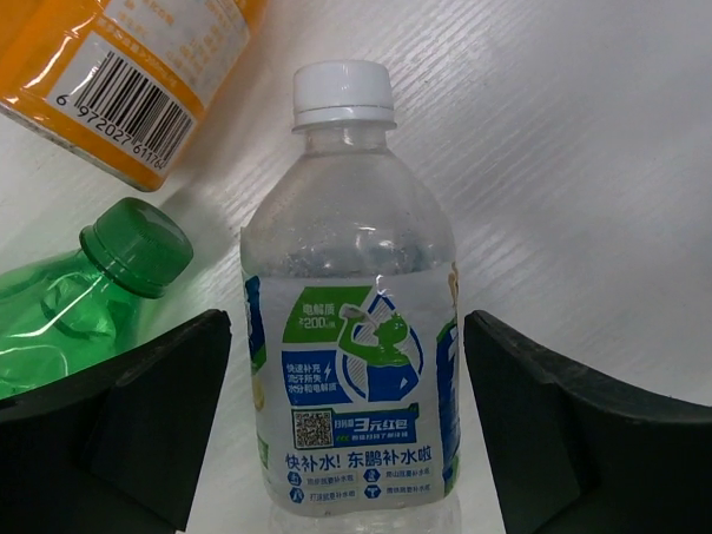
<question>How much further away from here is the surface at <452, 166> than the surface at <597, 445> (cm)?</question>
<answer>11 cm</answer>
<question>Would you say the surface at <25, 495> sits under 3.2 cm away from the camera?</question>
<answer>no</answer>
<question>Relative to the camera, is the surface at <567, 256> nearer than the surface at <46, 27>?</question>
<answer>no</answer>
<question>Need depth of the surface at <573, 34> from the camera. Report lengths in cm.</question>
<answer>17 cm</answer>
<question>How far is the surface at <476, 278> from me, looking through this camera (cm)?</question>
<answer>19 cm</answer>
